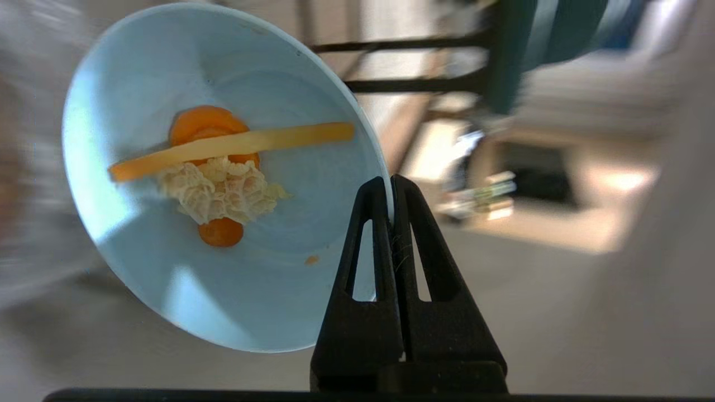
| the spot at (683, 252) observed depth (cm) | 44.8 |
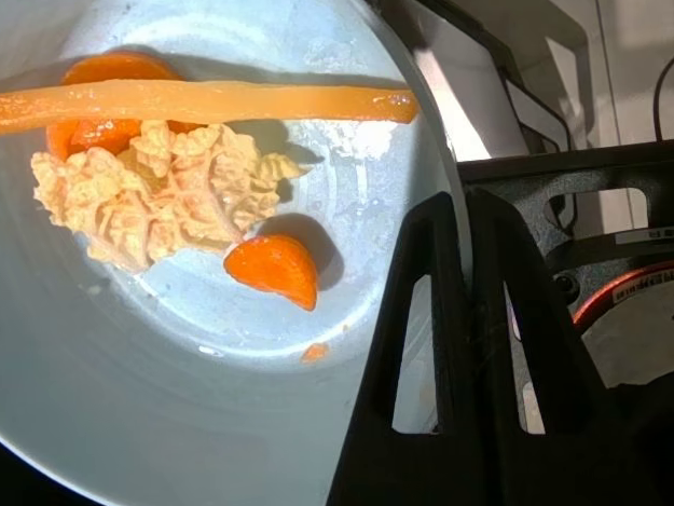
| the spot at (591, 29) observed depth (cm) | 98.2 |
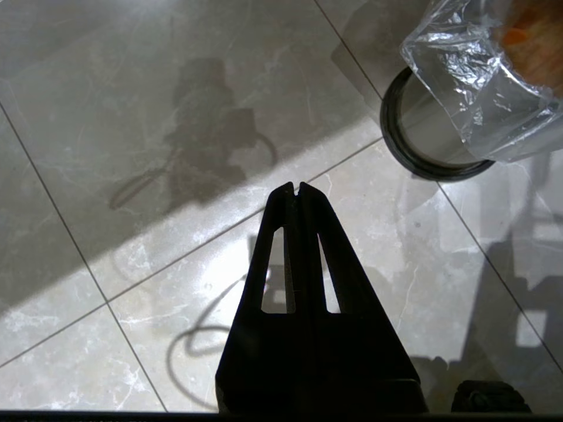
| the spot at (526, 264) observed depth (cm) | 70.3 |
